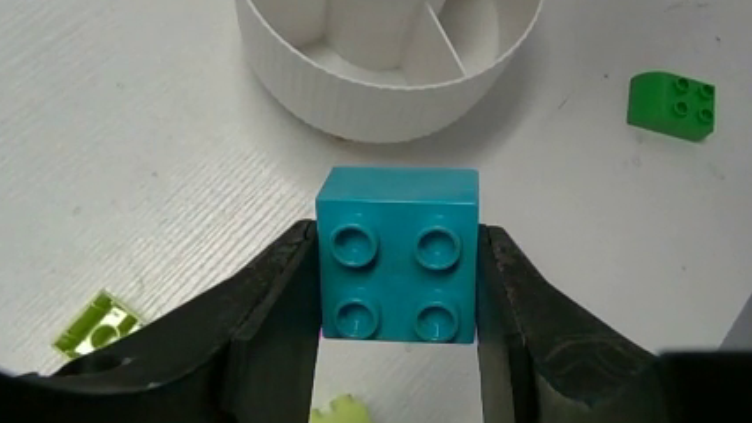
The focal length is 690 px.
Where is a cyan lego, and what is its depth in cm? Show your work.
Location: (397, 228)
Endpoints: (394, 339), (399, 168)
Size in pixels = sqrt((399 - 394)**2 + (339 - 168)**2) = 171 px
Real size ~ 3.4 cm
Distance from the camera = focal length * real size / size in pixels = 690 * 3.4 / 171 = 13.7 cm
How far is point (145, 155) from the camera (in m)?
0.358
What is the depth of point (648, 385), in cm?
4.0
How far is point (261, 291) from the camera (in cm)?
10.2
